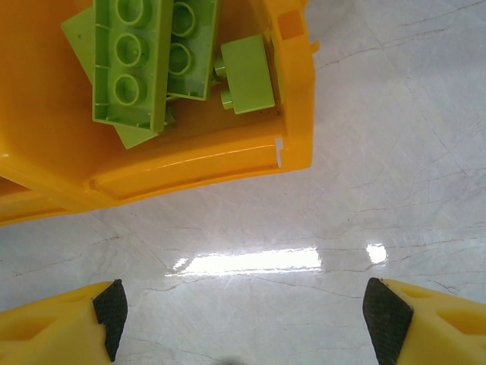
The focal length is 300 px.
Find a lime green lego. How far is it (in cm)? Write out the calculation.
Position in the image: (241, 64)
Edge pixels: (236, 41), (250, 111)
Apparent span = √((250 - 236)² + (111 - 41)²) = 71 px
Actual span ≈ 3.1 cm
Depth = focal length · actual span / apparent span = 300 · 3.1 / 71 = 13.1 cm
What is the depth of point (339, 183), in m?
0.178
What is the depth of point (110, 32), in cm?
12.7
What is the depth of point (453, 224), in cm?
17.6
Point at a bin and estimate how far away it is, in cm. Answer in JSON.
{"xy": [68, 160], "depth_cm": 13.8}
